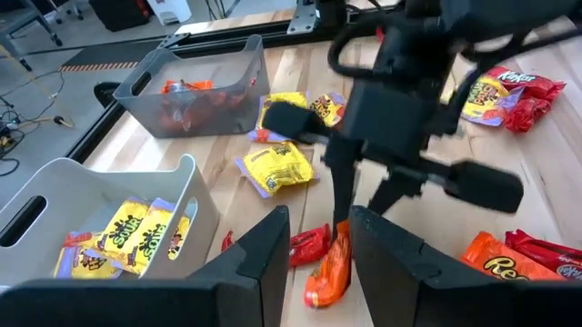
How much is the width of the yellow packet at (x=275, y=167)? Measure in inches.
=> 2.8
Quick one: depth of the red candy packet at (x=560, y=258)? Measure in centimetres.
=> 21.3
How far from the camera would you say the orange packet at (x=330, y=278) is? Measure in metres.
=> 0.224
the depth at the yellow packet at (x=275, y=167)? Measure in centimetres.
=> 33.5
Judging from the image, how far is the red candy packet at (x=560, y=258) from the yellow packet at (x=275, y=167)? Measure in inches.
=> 10.1
